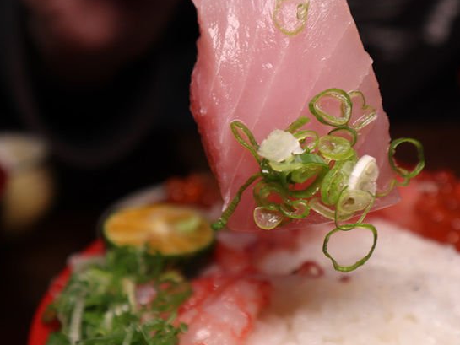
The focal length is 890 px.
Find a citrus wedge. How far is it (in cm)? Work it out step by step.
Position in the image: (160, 230)
Edges: (104, 224), (213, 234)
Span in the image = √((213 - 104)² + (234 - 224)²) = 109 px
Real span ≈ 3.8 cm
Depth = focal length · real span / span in the image = 890 · 3.8 / 109 = 31.0 cm
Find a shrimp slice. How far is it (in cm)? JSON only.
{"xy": [219, 322], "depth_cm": 24.8}
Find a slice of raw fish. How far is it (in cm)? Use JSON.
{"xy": [274, 51], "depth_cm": 23.0}
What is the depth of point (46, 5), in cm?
40.0
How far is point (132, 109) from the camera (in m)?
0.464
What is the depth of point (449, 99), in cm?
60.7
